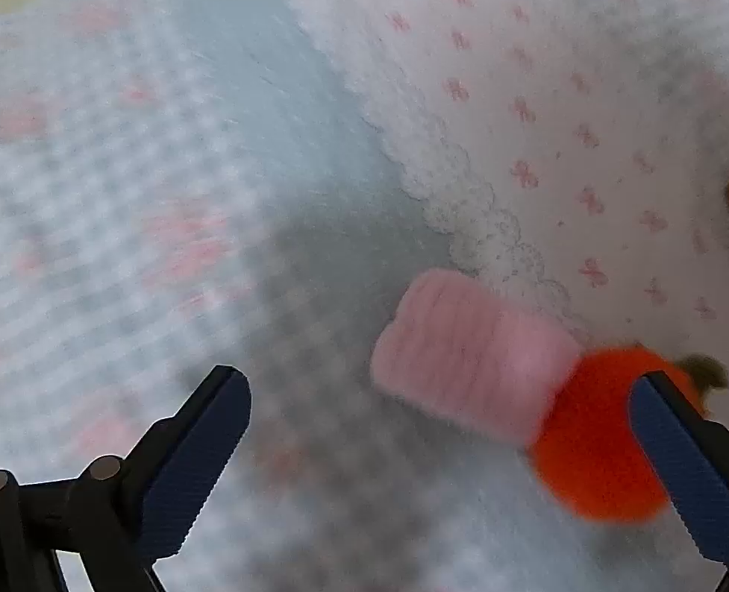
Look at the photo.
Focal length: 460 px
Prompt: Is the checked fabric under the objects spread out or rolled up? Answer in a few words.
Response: Spread out

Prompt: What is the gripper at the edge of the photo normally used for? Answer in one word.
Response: Grasping

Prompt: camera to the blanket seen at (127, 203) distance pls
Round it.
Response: around 0.21 m

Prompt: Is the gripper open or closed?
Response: The gripper is open, with its two fingers spread apart.

